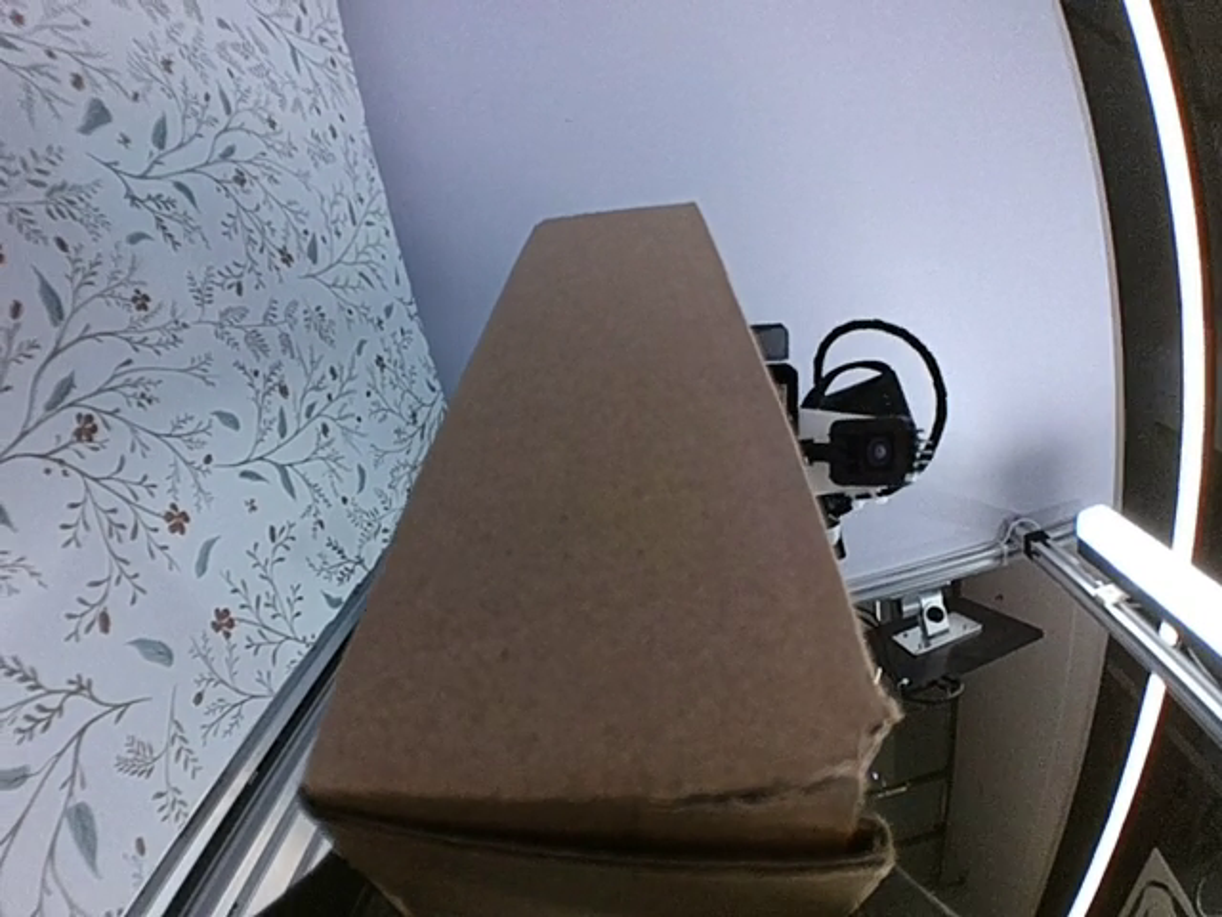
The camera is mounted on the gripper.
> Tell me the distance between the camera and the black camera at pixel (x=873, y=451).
12.5 inches
